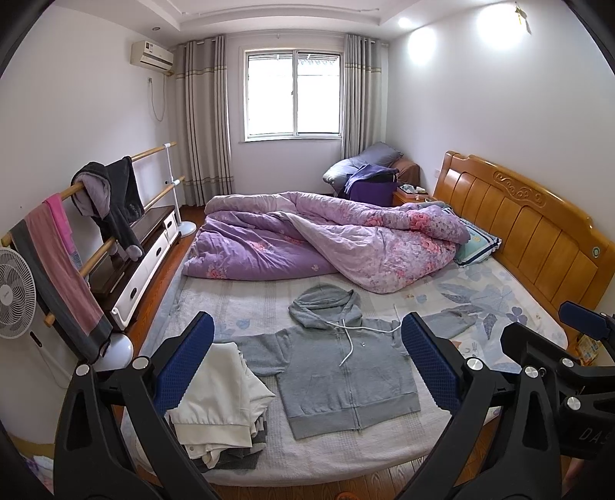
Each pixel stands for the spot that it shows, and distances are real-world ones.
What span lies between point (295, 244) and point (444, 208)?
50.63 inches

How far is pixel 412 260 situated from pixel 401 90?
2581 mm

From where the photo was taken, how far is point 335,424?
1.808 feet

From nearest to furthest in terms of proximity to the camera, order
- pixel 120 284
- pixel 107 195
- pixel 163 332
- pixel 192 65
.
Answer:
pixel 163 332, pixel 107 195, pixel 120 284, pixel 192 65

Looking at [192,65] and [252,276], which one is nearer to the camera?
[252,276]

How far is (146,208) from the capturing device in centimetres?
169.7

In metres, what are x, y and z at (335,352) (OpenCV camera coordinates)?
(0.101, 0.372, 0.786)

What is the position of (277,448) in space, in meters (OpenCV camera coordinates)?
(-0.084, 0.562, 0.482)

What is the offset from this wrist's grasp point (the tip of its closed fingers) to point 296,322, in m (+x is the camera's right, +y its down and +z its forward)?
(-0.044, 0.261, 0.774)

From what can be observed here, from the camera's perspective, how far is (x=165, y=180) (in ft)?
8.087

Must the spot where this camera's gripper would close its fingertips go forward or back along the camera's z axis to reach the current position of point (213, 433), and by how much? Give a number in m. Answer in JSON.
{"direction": "forward", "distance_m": 0.286}

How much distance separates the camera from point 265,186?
3257 millimetres

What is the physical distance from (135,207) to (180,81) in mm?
2083

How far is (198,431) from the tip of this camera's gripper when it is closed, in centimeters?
58.0

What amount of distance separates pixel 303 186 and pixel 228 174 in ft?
3.569

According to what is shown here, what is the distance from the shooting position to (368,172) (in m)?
2.380

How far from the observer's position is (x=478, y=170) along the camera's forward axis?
4.522 ft

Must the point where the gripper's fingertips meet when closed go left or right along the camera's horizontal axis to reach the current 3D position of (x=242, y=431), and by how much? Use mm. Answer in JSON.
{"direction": "left", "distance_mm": 161}

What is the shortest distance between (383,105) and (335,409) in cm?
358.3

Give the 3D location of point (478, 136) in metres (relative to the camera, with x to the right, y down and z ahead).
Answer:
(1.384, -0.900, 1.374)

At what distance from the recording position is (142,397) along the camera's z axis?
0.052 metres

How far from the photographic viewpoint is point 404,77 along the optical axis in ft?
7.308

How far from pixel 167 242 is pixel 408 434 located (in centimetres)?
239.6

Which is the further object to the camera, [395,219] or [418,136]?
[418,136]

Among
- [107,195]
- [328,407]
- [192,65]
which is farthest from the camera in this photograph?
[192,65]

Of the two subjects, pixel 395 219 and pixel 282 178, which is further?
pixel 282 178

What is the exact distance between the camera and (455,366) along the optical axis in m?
0.070
